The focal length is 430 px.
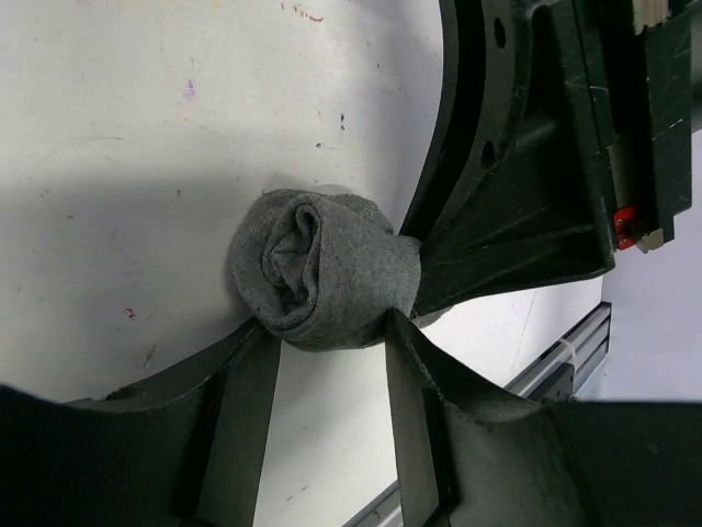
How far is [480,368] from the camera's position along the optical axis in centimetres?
29.1

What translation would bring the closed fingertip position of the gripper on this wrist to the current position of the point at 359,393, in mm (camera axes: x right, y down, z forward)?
(10, 40, 46)

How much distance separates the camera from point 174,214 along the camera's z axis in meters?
0.123

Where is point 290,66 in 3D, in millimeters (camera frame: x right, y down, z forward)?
(-20, -68, 147)

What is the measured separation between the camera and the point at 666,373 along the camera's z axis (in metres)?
0.536

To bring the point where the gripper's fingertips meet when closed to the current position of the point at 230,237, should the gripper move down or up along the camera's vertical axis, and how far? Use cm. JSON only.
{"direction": "up", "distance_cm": 2.7}

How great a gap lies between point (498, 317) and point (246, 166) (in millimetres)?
225

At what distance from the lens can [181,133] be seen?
0.122 meters

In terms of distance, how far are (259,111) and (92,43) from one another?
0.049 m

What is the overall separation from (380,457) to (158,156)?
0.566 ft

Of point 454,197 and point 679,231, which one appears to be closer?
point 454,197

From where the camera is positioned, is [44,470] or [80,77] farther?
[80,77]

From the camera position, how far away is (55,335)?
10.4 centimetres

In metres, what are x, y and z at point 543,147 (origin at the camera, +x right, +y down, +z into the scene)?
(0.058, -0.035, 0.127)

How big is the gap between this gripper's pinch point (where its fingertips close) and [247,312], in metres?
0.029

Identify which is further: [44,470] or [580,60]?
[580,60]

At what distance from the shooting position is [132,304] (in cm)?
11.7

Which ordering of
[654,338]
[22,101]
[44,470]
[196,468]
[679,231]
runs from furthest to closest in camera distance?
[654,338] → [679,231] → [22,101] → [196,468] → [44,470]

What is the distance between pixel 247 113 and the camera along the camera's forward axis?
137 mm

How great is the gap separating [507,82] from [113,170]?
103mm

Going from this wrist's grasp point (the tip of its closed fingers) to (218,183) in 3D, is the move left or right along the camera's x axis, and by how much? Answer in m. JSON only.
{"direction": "left", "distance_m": 0.034}

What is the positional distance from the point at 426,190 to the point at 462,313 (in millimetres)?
116

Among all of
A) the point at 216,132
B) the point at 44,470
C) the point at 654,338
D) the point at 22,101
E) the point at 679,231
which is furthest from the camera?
the point at 654,338

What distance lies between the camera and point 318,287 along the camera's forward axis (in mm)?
122

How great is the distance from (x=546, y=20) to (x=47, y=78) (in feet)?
0.374

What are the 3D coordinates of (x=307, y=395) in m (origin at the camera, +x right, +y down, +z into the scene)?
(-0.017, 0.052, 0.171)

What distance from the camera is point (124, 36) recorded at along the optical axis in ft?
0.354
